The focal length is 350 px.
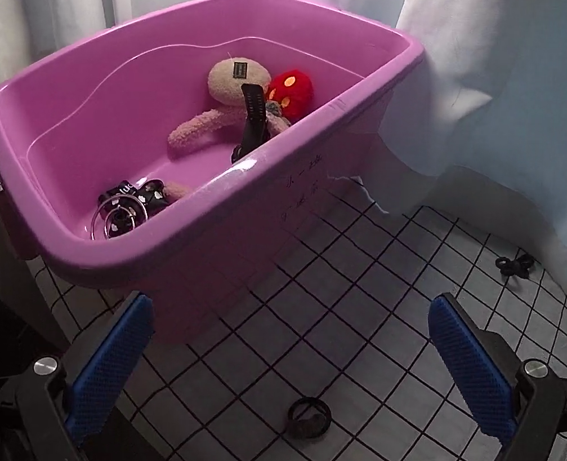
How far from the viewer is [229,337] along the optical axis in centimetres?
29.5

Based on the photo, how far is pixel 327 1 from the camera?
0.326 metres

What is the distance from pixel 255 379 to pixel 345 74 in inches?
12.86

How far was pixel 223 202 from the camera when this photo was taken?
14.6 centimetres

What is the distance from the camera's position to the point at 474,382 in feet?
0.250

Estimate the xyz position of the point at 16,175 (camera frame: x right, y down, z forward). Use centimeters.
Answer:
(-14.2, -2.5, 14.2)

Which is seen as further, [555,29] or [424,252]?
[424,252]

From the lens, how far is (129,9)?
40.4 cm

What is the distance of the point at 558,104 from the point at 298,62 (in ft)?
0.998

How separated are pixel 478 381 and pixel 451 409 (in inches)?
9.63

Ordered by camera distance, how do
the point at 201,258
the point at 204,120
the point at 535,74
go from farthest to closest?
the point at 204,120 > the point at 535,74 > the point at 201,258

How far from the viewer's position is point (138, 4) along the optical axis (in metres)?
0.409

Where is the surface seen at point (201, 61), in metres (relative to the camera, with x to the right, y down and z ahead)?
(-0.100, -0.201, 0.373)

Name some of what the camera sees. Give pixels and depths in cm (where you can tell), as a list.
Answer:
- black ring (308, 416)
- pink tub (235, 227)
- black watch (251, 125): 37.4 cm
- plush headband (230, 85): 37.5 cm
- white grid-patterned cloth (381, 282): 33.8 cm

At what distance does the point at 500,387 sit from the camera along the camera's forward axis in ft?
0.211

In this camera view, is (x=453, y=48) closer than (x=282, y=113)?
Yes

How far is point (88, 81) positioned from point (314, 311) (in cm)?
30.9

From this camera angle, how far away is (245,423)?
25.1 cm
